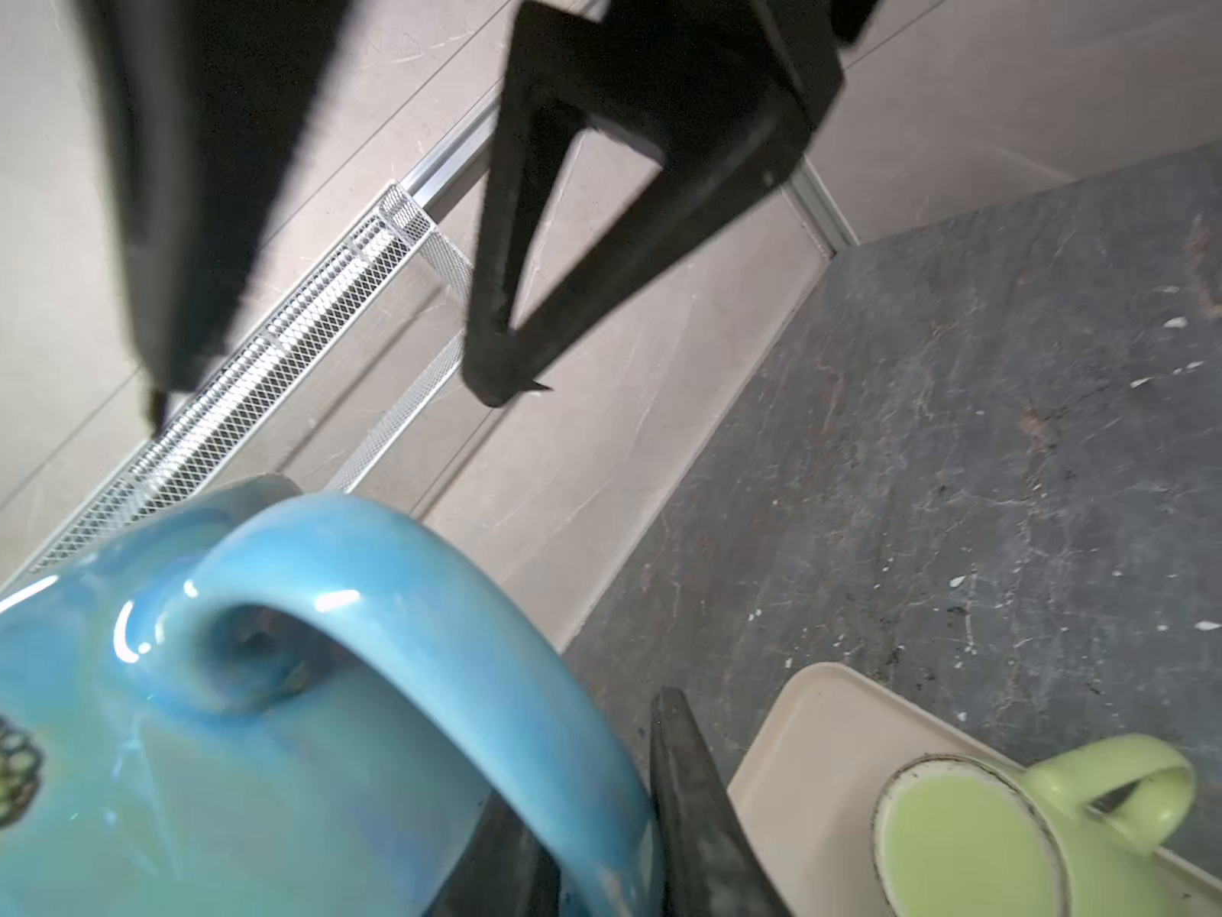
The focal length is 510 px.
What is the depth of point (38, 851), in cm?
6.6
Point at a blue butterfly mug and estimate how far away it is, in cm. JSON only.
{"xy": [231, 720], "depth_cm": 7.9}
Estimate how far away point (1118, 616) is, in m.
0.257
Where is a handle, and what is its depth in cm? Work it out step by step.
Position in the image: (328, 558)
Endpoints: (204, 558), (646, 793)
Span in the image = √((646 − 204)² + (793 − 558)²) = 501 px
Physical span ≈ 6.4 cm
Depth = focal length × physical span / span in the image = 510 × 6.4 / 501 = 6.5 cm
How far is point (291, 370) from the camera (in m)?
0.463
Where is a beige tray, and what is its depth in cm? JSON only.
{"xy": [837, 737], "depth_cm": 31.3}
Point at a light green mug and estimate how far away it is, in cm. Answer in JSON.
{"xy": [995, 838], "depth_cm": 16.2}
